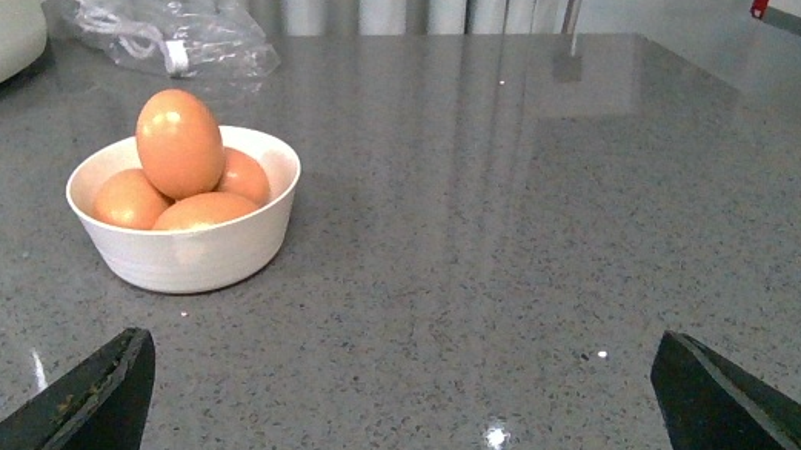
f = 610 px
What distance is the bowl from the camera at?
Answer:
11 inches
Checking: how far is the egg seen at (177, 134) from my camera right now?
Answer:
12 inches
